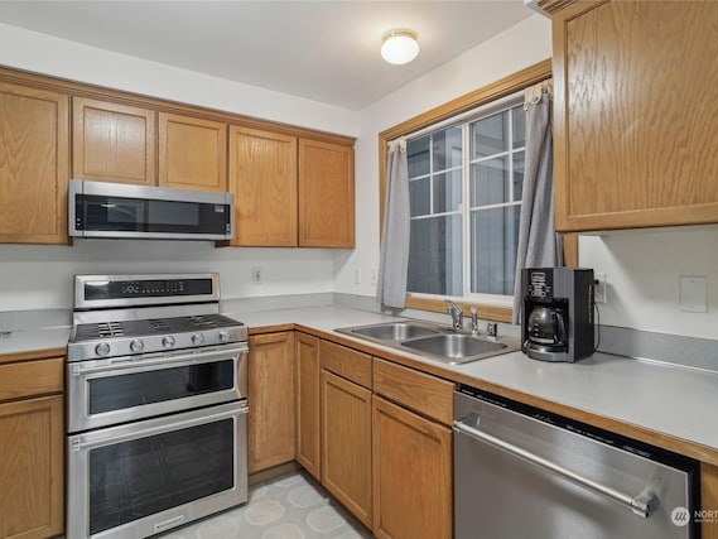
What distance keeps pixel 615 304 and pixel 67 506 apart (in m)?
2.41

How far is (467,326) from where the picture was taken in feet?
6.87

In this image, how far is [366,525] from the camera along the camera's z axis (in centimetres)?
181

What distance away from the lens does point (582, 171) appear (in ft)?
4.21

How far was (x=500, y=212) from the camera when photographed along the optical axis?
2084mm

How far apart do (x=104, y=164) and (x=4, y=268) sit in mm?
758

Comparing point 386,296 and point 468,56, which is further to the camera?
point 386,296

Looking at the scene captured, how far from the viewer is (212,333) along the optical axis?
202 cm

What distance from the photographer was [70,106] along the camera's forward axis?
204cm

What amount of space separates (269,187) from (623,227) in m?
2.07

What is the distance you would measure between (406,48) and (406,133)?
0.68 metres

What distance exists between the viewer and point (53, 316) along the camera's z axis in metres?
2.18

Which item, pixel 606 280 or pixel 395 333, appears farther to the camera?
pixel 395 333

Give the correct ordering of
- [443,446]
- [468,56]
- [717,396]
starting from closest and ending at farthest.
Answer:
[717,396] → [443,446] → [468,56]

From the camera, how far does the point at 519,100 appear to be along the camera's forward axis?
1914 millimetres

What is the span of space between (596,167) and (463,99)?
1071 millimetres

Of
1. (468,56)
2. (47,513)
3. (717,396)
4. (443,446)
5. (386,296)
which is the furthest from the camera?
(386,296)

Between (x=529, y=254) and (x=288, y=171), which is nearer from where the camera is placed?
(x=529, y=254)

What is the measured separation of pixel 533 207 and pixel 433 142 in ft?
3.16

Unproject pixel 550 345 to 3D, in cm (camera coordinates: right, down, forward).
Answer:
(70, 28, 143)

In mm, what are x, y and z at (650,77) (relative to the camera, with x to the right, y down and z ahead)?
(833, -548, 1119)

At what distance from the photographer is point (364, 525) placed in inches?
75.4

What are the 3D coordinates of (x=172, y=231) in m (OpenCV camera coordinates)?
(-1.05, -0.21, 2.22)
